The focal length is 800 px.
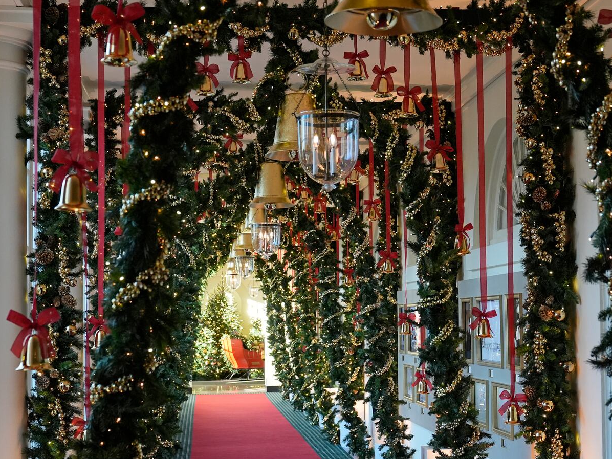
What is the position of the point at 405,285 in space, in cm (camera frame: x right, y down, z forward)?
(130, 73, 1043)

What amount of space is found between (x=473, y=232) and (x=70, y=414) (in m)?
4.87

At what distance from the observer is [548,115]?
5.94m

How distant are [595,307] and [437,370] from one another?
4.77 feet

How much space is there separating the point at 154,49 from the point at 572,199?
10.8 ft

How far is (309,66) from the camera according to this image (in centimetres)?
427

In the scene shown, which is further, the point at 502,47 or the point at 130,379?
the point at 502,47

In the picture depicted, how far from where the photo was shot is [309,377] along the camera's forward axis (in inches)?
558

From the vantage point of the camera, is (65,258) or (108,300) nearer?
(108,300)

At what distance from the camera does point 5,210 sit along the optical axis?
5.69m

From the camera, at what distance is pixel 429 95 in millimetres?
8130

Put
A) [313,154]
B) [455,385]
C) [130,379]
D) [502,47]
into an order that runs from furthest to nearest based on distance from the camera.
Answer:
[455,385] → [502,47] → [313,154] → [130,379]

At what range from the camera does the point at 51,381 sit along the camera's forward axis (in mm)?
5571

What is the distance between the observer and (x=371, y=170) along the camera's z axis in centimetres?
762

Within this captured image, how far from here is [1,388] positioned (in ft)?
18.2

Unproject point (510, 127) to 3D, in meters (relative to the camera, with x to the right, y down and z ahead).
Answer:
(1.44, -0.71, 5.56)

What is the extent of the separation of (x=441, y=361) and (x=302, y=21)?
297 cm

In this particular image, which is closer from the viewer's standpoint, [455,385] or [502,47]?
[502,47]

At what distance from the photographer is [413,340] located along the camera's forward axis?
1022cm

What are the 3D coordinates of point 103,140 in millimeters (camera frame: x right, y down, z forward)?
(-1257, -551, 5009)

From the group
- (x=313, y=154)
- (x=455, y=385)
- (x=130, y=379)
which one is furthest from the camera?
(x=455, y=385)

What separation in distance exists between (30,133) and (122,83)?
3987 mm

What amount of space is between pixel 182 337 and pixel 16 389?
5449mm
